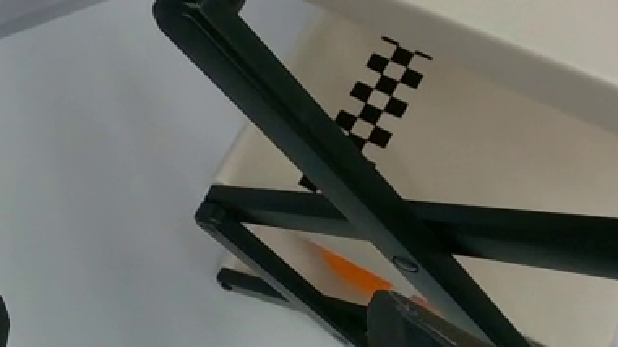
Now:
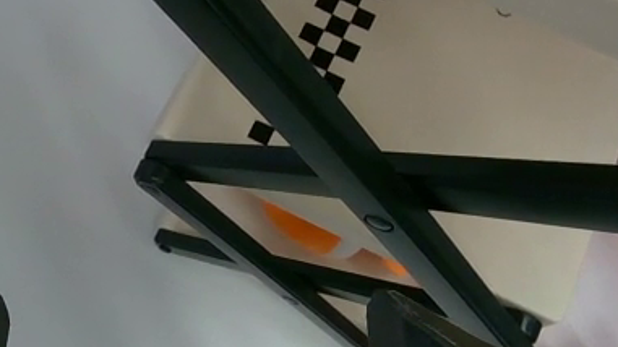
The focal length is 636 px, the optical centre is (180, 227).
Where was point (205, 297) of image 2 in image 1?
[261, 334]
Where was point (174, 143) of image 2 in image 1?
[230, 188]
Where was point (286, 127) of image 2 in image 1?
[314, 176]
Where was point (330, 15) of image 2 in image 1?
[379, 74]
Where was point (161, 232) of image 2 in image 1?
[223, 271]
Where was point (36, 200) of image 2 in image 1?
[108, 236]
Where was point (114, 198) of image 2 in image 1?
[179, 237]
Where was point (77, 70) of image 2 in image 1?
[150, 118]
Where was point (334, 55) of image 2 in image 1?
[383, 111]
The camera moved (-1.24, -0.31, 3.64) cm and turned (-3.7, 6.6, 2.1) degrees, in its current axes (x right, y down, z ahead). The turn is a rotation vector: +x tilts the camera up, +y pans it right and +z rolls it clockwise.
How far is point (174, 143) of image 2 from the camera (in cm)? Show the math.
In image 1: (230, 188)
Lens distortion: small
Corrected for the turn = (230, 188) rotated by (3.7, -6.6, -2.1) degrees = (154, 146)
Shift in x = 154 - 174 = -20 px
Pixels from centre = 154 - 180 = -26 px
Depth = (focal length * move right - pixels from centre * move ahead) / shift = (636 * (-1.24) - (-26) * 3.64) / (-20) = (-788.64 - (-94.64)) / (-20) = -694 / (-20) = 34.7 cm
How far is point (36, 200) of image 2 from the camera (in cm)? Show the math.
In image 1: (108, 236)
Lens distortion: small
Corrected for the turn = (108, 236) rotated by (3.7, -6.6, -2.1) degrees = (32, 199)
Shift in x = 32 - 36 = -4 px, too small to triangulate
Estimated depth ~ 59.2 cm
